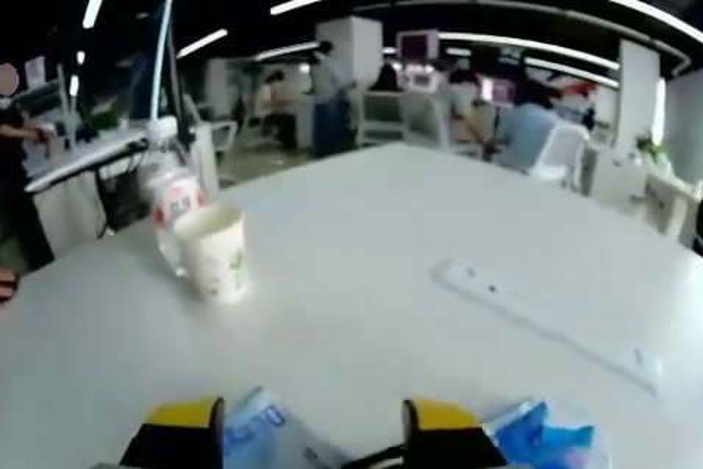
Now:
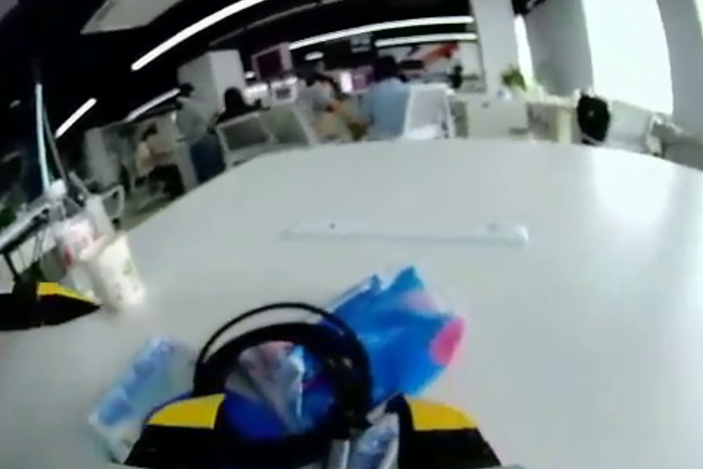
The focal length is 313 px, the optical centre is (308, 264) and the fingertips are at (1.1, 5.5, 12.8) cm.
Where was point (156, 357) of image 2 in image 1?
[258, 424]
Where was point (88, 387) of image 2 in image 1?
[151, 395]
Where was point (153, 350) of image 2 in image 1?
[257, 413]
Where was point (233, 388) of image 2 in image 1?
out of view
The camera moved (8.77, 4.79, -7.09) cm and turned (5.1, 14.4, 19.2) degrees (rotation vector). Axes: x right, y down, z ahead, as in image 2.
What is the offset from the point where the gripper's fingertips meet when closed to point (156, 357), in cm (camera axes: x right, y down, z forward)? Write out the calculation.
Same point in image 1: (258, 424)
Lens distortion: significant, but it mostly cancels in the depth
Without the rotation = (258, 424) rotated by (-5.1, -14.4, -19.2) degrees = (237, 493)
Parallax in y = 493 − 357 = 136 px
Pixels from centre = 493 − 264 = 229 px
Depth = (focal length × move down − pixels from centre × move ahead) ÷ parallax = (313 × 4.79 − 229 × (-7.09)) ÷ 136 = (1499.27 − (-1623.61)) ÷ 136 = 3122.88 ÷ 136 = 23.0 cm
Right of the camera ≈ -12.7 cm
Down from the camera ≈ 7.8 cm
From the fingertips = (right, down, depth) − fingertips = (-12.7, 7.8, 23.0) − (1.1, 5.5, 12.8) = (-13.8, 2.3, 10.2) cm
If I closed now, would that point be between the fingertips? no
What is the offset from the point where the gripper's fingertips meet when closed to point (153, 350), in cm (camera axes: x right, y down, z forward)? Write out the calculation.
Same point in image 1: (257, 413)
Lens distortion: significant, but it mostly cancels in the depth
Without the rotation = (257, 413) rotated by (-5.1, -14.4, -19.2) degrees = (232, 482)
Parallax in y = 482 − 350 = 132 px
Pixels from centre = 482 − 264 = 218 px
Depth = (focal length × move down − pixels from centre × move ahead) ÷ parallax = (313 × 4.79 − 218 × (-7.09)) ÷ 132 = (1499.27 − (-1545.62)) ÷ 132 = 3044.89 ÷ 132 = 23.1 cm
Right of the camera ≈ -12.9 cm
Down from the camera ≈ 7.2 cm
From the fingertips = (right, down, depth) − fingertips = (-12.9, 7.2, 23.1) − (1.1, 5.5, 12.8) = (-14.0, 1.7, 10.3) cm
If I closed now, would that point be between the fingertips? no
